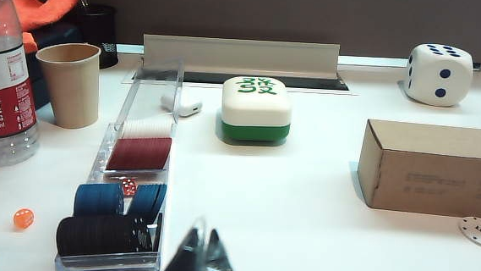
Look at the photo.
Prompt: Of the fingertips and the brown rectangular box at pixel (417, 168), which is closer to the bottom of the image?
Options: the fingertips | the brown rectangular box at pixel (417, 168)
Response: the fingertips

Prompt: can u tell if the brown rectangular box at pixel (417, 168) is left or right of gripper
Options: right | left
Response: right

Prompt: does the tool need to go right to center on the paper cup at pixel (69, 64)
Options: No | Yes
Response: No

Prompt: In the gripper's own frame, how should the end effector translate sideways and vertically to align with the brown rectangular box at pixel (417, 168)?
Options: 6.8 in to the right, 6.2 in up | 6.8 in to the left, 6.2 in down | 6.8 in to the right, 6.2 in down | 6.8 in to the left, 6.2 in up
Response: 6.8 in to the right, 6.2 in down

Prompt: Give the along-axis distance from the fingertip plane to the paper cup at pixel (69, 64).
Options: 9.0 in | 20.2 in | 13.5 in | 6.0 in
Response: 13.5 in

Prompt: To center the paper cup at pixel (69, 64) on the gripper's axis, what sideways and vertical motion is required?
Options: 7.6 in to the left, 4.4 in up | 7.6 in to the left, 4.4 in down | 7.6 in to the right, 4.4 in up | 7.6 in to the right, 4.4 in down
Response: 7.6 in to the left, 4.4 in down

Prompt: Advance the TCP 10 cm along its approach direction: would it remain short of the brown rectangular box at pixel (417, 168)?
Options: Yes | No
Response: Yes

